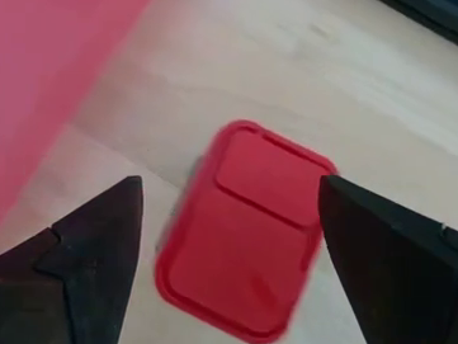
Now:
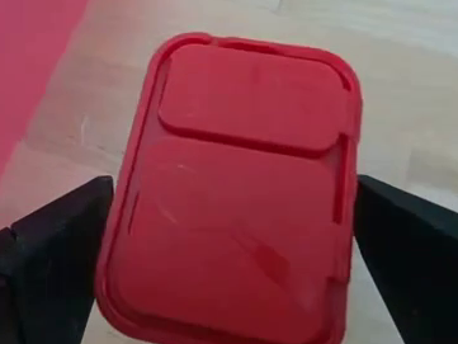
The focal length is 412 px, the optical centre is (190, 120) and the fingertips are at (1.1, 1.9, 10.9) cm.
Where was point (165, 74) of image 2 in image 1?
[224, 149]
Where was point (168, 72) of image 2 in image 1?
[226, 149]
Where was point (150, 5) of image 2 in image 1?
[187, 29]
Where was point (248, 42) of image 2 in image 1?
[279, 139]
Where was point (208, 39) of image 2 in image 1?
[256, 129]
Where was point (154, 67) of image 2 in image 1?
[218, 140]
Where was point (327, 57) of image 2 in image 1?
[326, 163]
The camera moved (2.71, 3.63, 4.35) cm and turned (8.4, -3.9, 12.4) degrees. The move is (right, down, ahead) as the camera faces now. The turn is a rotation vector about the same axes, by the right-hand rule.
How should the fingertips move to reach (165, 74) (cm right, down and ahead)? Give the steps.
In image 1: (224, 149)
Lens distortion: small
Without the rotation = (224, 149) rotated by (-8.4, 3.9, -12.4) degrees = (265, 199)
Disparity in y = 199 - 74 = 125 px
Pixels from centre = 199 - 120 = 79 px
Depth = (focal length · move down - pixels from centre · move ahead) / disparity = (412 · 3.63 - 79 · 4.35) / 125 = (1495.56 - 343.65) / 125 = 1151.91 / 125 = 9.2 cm
Right of the camera = (x - centre x) · depth / focal length = (165 - 190) · 9.2 / 412 = -0.6 cm
Down from the camera = (y - centre y) · depth / focal length = (74 - 120) · 9.2 / 412 = -1.0 cm
From the fingertips = (right, down, depth) - fingertips = (-0.6, -1.0, 9.2) - (1.1, 1.9, 10.9) = (-1.7, -2.9, -1.7) cm
Would closing now pinch that exact spot? no
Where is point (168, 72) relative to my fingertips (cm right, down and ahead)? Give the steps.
In image 1: (226, 149)
Lens distortion: small
Without the rotation = (226, 149) rotated by (-8.4, 3.9, -12.4) degrees = (268, 199)
Disparity in y = 199 - 72 = 127 px
Pixels from centre = 199 - 120 = 79 px
Depth = (focal length · move down - pixels from centre · move ahead) / disparity = (412 · 3.63 - 79 · 4.35) / 127 = (1495.56 - 343.65) / 127 = 1151.91 / 127 = 9.1 cm
Right of the camera = (x - centre x) · depth / focal length = (168 - 190) · 9.1 / 412 = -0.5 cm
Down from the camera = (y - centre y) · depth / focal length = (72 - 120) · 9.1 / 412 = -1.1 cm
From the fingertips = (right, down, depth) - fingertips = (-0.5, -1.1, 9.1) - (1.1, 1.9, 10.9) = (-1.6, -3.0, -1.8) cm
Would closing now pinch that exact spot? no
